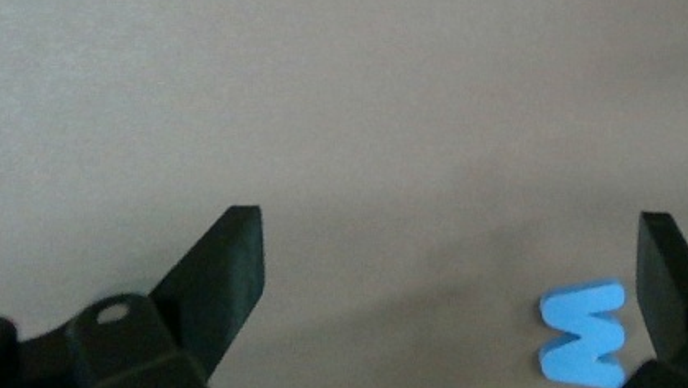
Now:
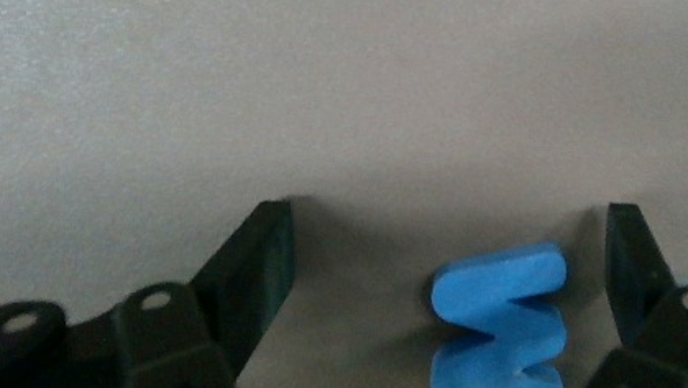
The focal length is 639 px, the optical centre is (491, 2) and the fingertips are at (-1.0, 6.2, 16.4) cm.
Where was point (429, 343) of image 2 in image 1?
[538, 341]
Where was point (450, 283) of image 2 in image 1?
[552, 304]
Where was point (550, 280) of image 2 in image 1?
[614, 301]
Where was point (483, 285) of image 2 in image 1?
[573, 304]
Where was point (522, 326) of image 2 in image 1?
[597, 330]
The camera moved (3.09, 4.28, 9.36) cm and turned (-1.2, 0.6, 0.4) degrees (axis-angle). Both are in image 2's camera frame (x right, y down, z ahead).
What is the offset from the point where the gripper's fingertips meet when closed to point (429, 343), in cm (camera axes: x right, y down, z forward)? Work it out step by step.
Same point in image 1: (538, 341)
Lens distortion: small
Without the rotation = (538, 341) rotated by (1.2, -0.6, -0.4) degrees = (533, 323)
Disparity in x = 533 - 429 = 104 px
Pixels from centre = 533 - 491 = 42 px
Depth = (focal length * move right - pixels from centre * move ahead) / disparity = (639 * 3.09 - 42 * 9.36) / 104 = (1974.51 - 393.12) / 104 = 1581.39 / 104 = 15.2 cm
Right of the camera = (x - centre x) * depth / focal length = (429 - 491) * 15.2 / 639 = -1.5 cm
Down from the camera = (y - centre y) * depth / focal length = (343 - 2) * 15.2 / 639 = 8.1 cm
From the fingertips = (right, down, depth) - fingertips = (-1.5, 8.1, 15.2) - (-1.0, 6.2, 16.4) = (-0.5, 1.9, -1.2) cm
If I closed now, would that point be between the fingertips? no
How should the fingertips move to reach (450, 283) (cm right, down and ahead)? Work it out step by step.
Same point in image 1: (552, 304)
Lens distortion: small
Without the rotation = (552, 304) rotated by (1.2, -0.6, -0.4) degrees = (547, 287)
Disparity in x = 547 - 450 = 97 px
Pixels from centre = 547 - 491 = 56 px
Depth = (focal length * move right - pixels from centre * move ahead) / disparity = (639 * 3.09 - 56 * 9.36) / 97 = (1974.51 - 524.16) / 97 = 1450.35 / 97 = 15.0 cm
Right of the camera = (x - centre x) * depth / focal length = (450 - 491) * 15.0 / 639 = -1.0 cm
Down from the camera = (y - centre y) * depth / focal length = (283 - 2) * 15.0 / 639 = 6.6 cm
From the fingertips = (right, down, depth) - fingertips = (-1.0, 6.6, 15.0) - (-1.0, 6.2, 16.4) = (0.0, 0.4, -1.4) cm
If I closed now, would that point be between the fingertips? yes
